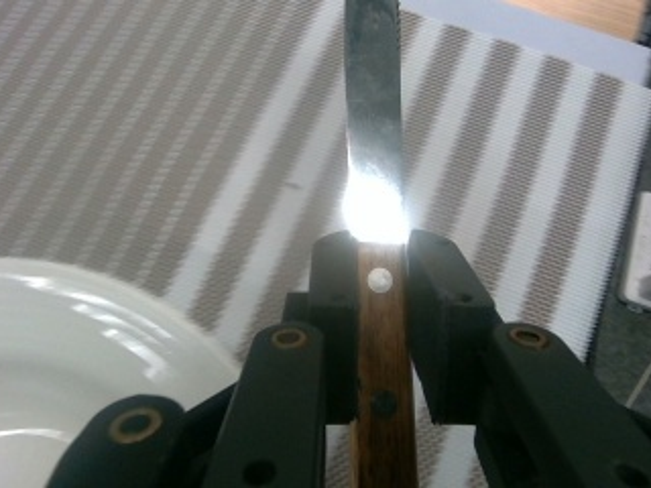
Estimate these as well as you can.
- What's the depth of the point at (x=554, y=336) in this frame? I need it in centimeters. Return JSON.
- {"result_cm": 7.0}
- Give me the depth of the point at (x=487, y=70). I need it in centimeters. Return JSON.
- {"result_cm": 18.7}
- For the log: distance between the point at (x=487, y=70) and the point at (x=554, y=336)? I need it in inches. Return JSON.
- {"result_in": 5.9}
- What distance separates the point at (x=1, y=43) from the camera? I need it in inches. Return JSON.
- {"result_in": 7.9}
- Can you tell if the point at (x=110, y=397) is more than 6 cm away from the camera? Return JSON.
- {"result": true}
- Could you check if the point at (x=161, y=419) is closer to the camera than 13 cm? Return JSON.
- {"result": true}
